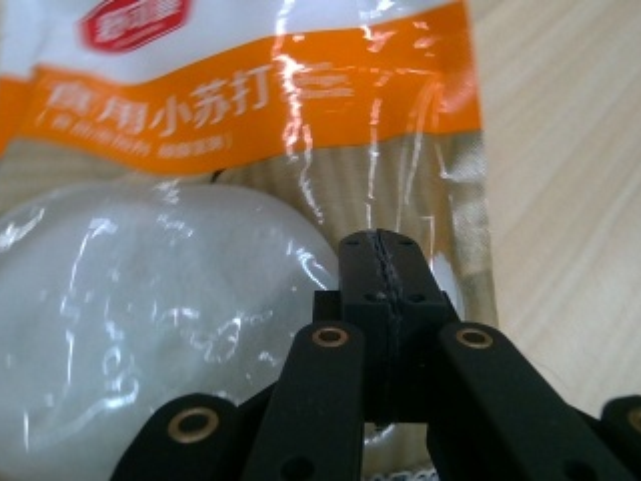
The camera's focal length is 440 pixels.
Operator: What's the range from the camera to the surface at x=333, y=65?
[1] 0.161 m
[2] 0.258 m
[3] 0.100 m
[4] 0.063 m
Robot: 1
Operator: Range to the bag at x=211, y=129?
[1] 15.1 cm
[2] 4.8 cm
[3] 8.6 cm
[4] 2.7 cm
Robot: 1
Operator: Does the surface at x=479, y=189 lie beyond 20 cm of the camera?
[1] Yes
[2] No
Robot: 2
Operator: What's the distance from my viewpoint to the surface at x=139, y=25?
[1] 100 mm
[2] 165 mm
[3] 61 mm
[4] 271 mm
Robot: 2
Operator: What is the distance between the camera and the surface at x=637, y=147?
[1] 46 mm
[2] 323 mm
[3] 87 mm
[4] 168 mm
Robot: 4
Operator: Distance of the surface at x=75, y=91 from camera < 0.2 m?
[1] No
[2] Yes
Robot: 2
